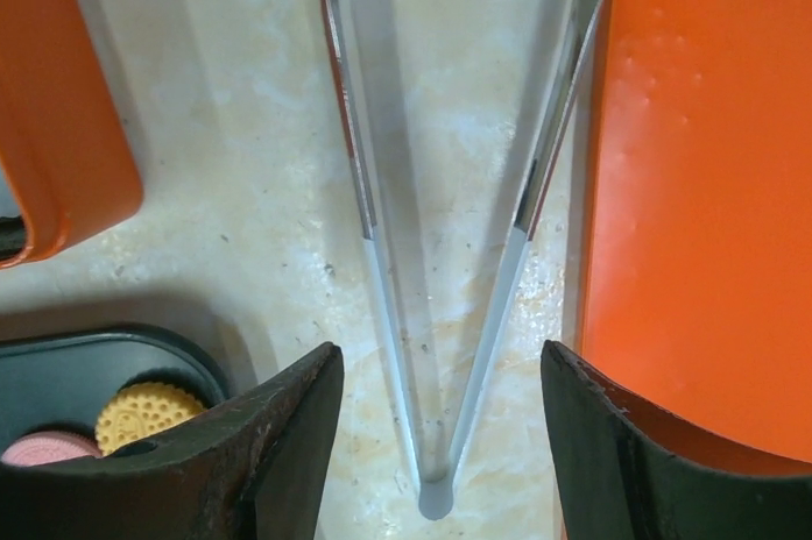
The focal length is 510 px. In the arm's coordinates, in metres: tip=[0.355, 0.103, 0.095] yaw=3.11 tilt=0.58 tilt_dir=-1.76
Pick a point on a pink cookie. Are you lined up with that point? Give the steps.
Pink cookie: pixel (49, 447)
Going straight down, the gripper lands at: (427, 276)
Offset right in the picture: about -0.170 m
Offset up in the picture: about -0.074 m
Picture right, in the arm's axes = (cos(yaw), sin(yaw)) = (cos(3.11), sin(3.11)) = (-1.000, 0.032)
Picture up, in the arm's axes = (-sin(yaw), cos(yaw)) = (-0.032, -1.000)
Move = offset right * picture right + offset up * picture up = -0.170 * (-1.000, 0.032) + (-0.074) * (-0.032, -1.000) = (0.172, 0.069) m
Goal = tip + move = (0.355, 0.103) + (0.172, 0.069) = (0.527, 0.172) m
Length of the move = sqrt(0.172^2 + 0.069^2) = 0.185 m
Lined up (within 0.02 m)? 0.185 >= 0.02, so no
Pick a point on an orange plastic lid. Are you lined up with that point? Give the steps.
Orange plastic lid: pixel (765, 319)
Going straight down, the gripper lands at: (427, 276)
Offset right in the picture: about 0.171 m
Offset up in the picture: about -0.027 m
Picture right, in the arm's axes = (cos(yaw), sin(yaw)) = (cos(3.11), sin(3.11)) = (-1.000, 0.032)
Picture up, in the arm's axes = (-sin(yaw), cos(yaw)) = (-0.032, -1.000)
Move = offset right * picture right + offset up * picture up = 0.171 * (-1.000, 0.032) + (-0.027) * (-0.032, -1.000) = (-0.170, 0.032) m
Goal = tip + move = (0.355, 0.103) + (-0.170, 0.032) = (0.185, 0.135) m
Length of the move = sqrt((-0.170)^2 + 0.032^2) = 0.173 m
Lined up (within 0.02 m)? 0.173 >= 0.02, so no
